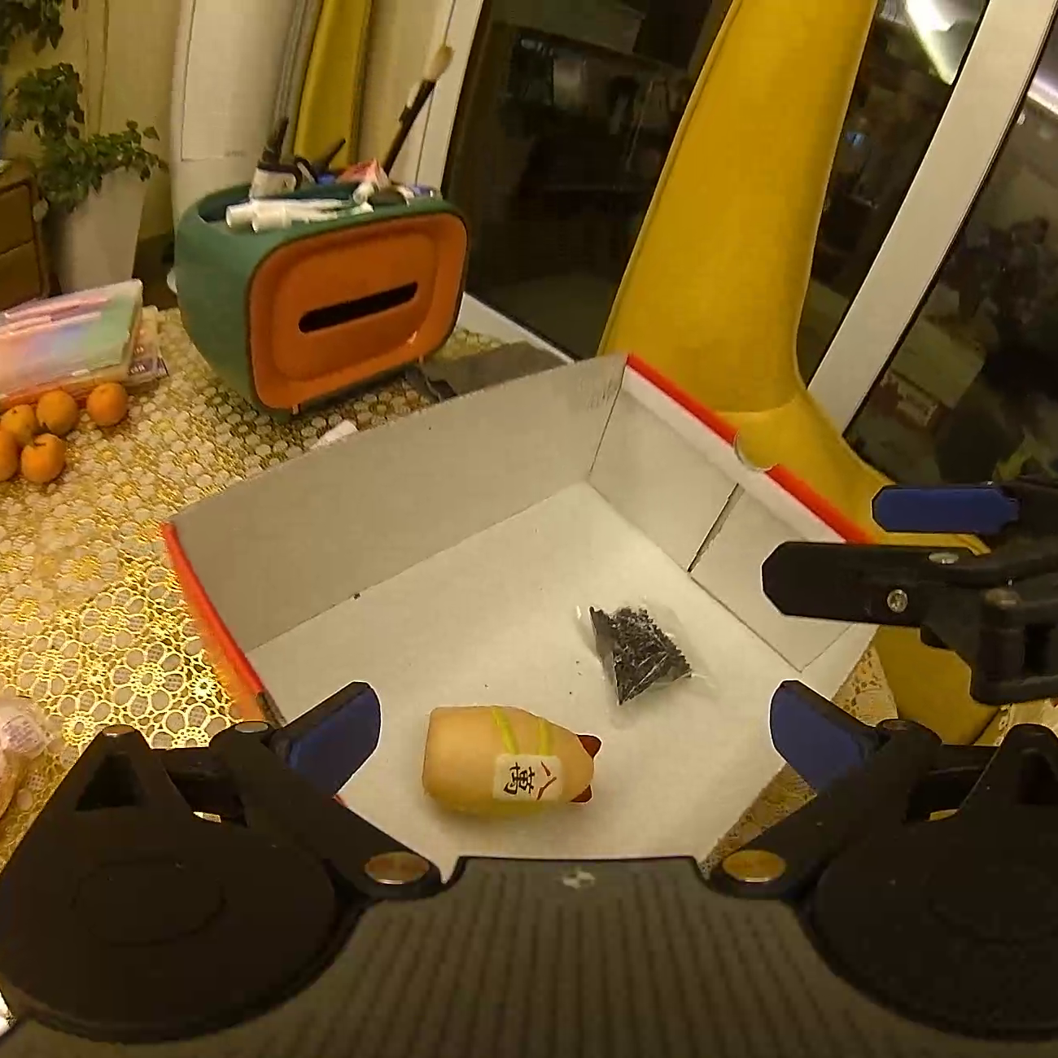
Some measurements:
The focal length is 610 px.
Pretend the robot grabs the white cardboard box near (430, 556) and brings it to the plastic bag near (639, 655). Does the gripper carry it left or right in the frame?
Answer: right
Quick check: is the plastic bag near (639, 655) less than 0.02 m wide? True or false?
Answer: False.
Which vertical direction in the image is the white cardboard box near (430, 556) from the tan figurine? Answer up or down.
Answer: up
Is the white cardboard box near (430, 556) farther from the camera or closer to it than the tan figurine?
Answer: farther
